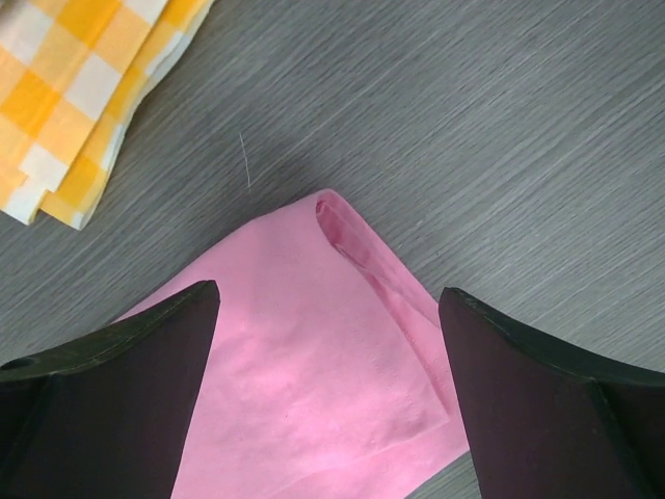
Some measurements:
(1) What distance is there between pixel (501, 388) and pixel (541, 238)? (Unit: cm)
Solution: 14.5 cm
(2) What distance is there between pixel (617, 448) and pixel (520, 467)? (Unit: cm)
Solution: 3.2 cm
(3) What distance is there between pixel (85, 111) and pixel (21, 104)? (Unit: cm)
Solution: 3.4 cm
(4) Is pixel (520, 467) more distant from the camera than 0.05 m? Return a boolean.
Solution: True
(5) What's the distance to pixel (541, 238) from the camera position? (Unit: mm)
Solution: 217 mm
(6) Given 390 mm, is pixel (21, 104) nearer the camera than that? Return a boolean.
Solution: True
